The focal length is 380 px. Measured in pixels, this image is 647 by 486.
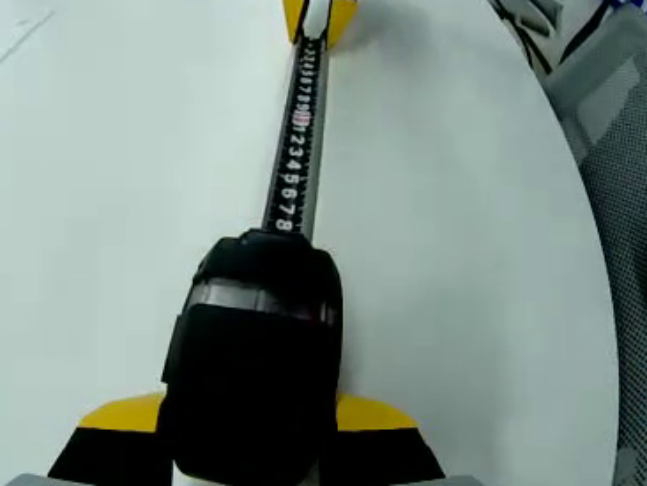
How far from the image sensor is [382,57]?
30.3cm

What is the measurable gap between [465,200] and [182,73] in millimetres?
229

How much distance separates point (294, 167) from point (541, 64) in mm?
2346

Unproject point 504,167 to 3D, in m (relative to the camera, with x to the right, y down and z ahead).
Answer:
(0.139, -0.054, 0.256)

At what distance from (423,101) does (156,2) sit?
306mm

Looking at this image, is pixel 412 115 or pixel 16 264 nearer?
pixel 16 264

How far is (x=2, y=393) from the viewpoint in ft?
0.418

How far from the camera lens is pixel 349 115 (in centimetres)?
25.5

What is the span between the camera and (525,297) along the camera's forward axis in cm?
20.6

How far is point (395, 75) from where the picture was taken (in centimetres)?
29.0

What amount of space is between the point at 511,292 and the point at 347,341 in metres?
0.108

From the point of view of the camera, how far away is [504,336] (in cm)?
19.1

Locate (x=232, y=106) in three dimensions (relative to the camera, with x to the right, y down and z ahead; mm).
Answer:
(-62, -95, 243)

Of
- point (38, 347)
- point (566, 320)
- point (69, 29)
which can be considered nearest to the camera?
point (38, 347)

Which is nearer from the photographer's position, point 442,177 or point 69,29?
point 442,177

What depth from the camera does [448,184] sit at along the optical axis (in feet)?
0.777

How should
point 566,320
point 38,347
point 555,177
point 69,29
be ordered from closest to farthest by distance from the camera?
point 38,347 → point 566,320 → point 555,177 → point 69,29

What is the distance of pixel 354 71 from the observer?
0.284 m

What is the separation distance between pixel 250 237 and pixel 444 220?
153 millimetres

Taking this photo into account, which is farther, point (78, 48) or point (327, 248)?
point (78, 48)

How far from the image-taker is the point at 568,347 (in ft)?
0.636

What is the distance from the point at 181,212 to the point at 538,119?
319 mm

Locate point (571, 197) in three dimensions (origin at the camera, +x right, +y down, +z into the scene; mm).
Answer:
(206, -33, 256)
